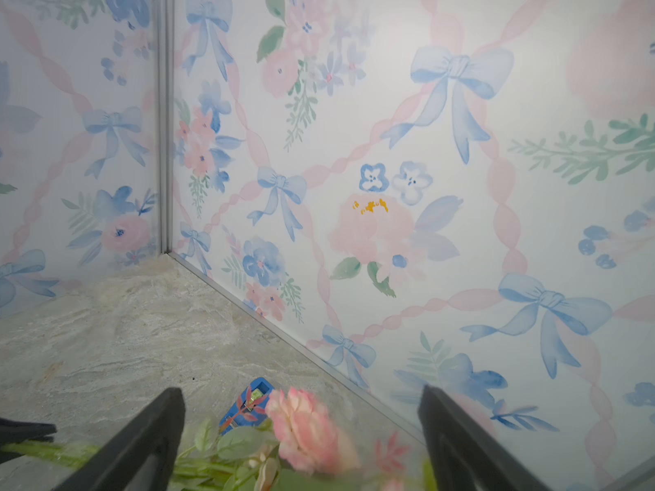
Estimate, in the real 3D scene, the distance from the surface at x=37, y=75 to the surface at x=264, y=341. I need it in millimeters. Just the number.
Answer: 716
Estimate, in the real 3D scene, the distance from the surface at x=430, y=121 to the surface at x=290, y=55. I need it in millimeters. Just the number.
Answer: 308
Estimate, in the real 3D scene, the distance from the surface at x=39, y=349 to the surface at x=525, y=423. I need it in millimeters. Just the number.
Answer: 987
Guess how far the surface at x=290, y=55 is from the lens. I need it in millimeters. Just the number.
Answer: 555
